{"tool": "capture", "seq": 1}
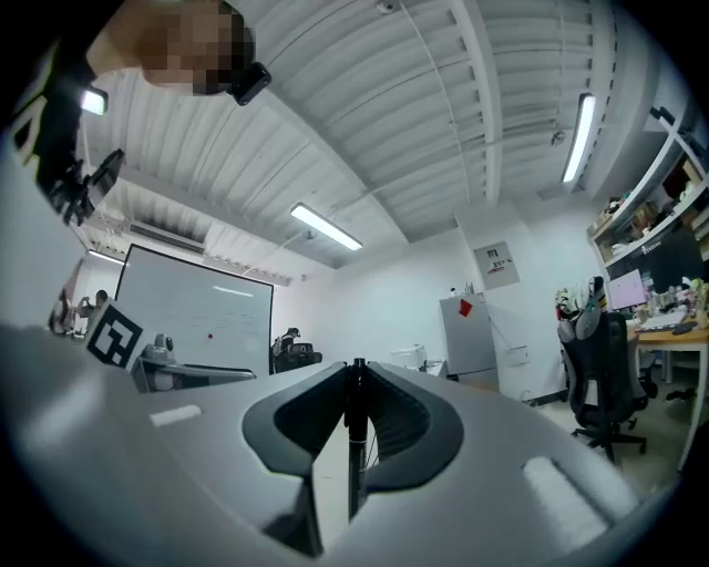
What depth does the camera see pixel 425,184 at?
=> Depth: 1.83 m.
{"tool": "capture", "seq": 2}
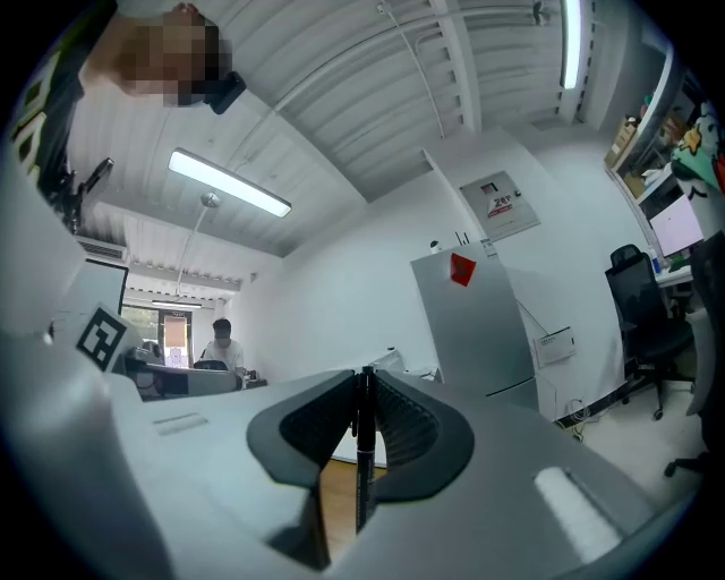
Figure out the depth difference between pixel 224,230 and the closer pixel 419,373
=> Approximately 0.75 m.
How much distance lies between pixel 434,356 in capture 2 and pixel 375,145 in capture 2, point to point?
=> ~2.09 m
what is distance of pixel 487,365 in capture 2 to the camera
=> Estimated at 0.71 m.
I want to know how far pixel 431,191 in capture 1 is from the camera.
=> I'd estimate 1.93 m.
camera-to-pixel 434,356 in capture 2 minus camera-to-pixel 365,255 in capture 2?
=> Looks like -0.53 m.
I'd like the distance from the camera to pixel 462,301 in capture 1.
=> It's roughly 1.62 m from the lens.
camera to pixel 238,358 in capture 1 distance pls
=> I'd estimate 1.05 m.
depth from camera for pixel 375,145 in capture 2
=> Around 1.43 m.
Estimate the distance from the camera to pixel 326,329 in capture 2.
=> It's about 2.00 m away.
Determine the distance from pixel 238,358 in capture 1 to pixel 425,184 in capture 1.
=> ~2.64 m
